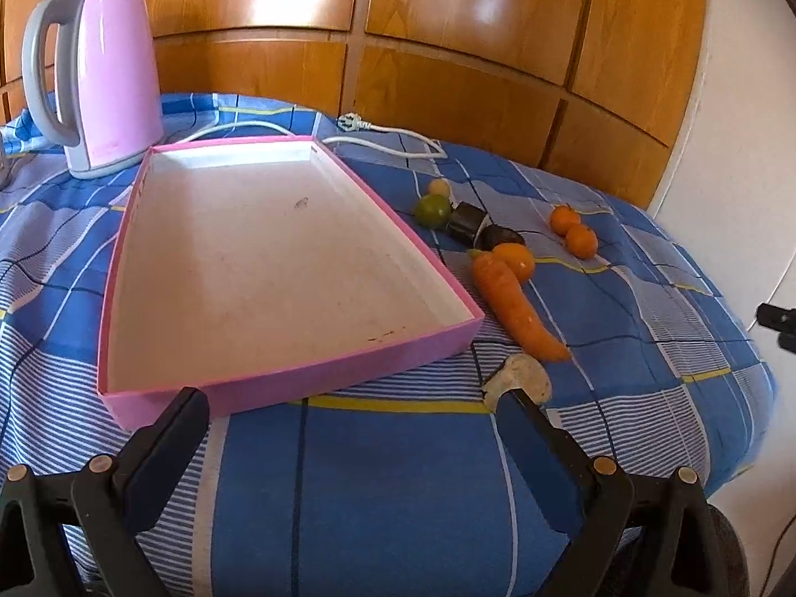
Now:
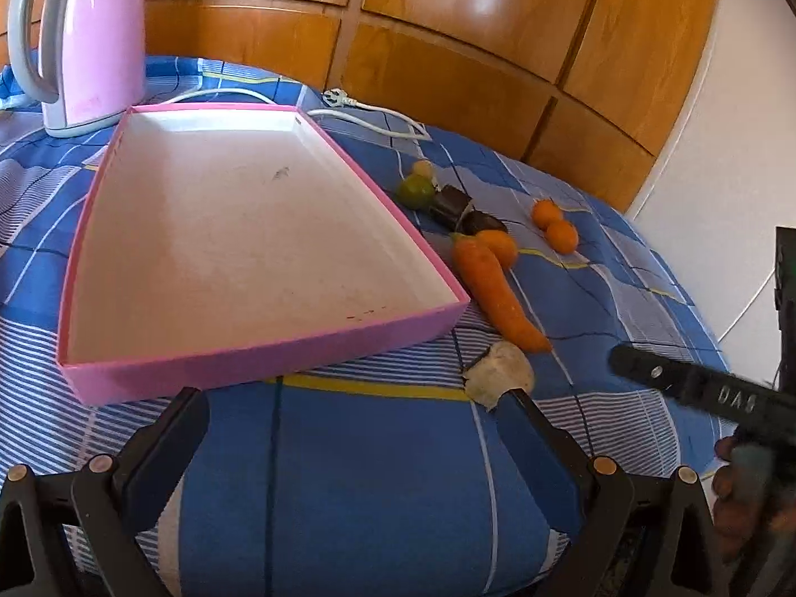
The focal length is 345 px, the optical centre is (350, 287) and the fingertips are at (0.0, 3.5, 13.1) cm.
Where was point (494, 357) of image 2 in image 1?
[510, 369]
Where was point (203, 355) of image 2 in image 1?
[232, 380]
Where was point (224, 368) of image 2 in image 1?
[252, 392]
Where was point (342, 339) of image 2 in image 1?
[363, 361]
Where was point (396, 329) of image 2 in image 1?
[415, 348]
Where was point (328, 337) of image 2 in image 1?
[350, 359]
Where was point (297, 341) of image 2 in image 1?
[320, 365]
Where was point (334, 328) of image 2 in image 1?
[356, 350]
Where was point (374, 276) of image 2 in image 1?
[393, 298]
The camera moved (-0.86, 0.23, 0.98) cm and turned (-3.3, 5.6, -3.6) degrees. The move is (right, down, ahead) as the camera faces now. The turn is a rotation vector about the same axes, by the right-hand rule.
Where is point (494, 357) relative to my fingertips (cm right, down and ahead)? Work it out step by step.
Same point in image 1: (510, 369)
Lens distortion: too large to triangulate
Estimated depth ≈ 15.3 cm
Right of the camera ≈ 6.9 cm
Down from the camera ≈ 3.4 cm
Offset = (right, down, depth) - fingertips = (6.9, 3.4, 15.3) - (0.0, 3.5, 13.1) = (6.9, -0.1, 2.2) cm
Between the fingers? no
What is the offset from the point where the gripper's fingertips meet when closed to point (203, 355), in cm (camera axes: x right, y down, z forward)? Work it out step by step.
Same point in image 1: (232, 380)
Lens distortion: small
With the camera's turn undone = (232, 380) rotated by (3.3, -5.6, 3.6) degrees = (190, 353)
Shift in x = 190 - 203 = -13 px
Pixels from centre = 190 - 350 = -160 px
Depth = (focal length · move right - pixels from centre · move ahead) / shift = (345 · (-0.86) - (-160) · 0.98) / (-13) = (-296.7 - (-156.8)) / (-13) = -139.9 / (-13) = 10.8 cm
Right of the camera ≈ -5.0 cm
Down from the camera ≈ 2.3 cm
Offset = (right, down, depth) - fingertips = (-5.0, 2.3, 10.8) - (0.0, 3.5, 13.1) = (-5.0, -1.2, -2.3) cm
Between the fingers? maybe
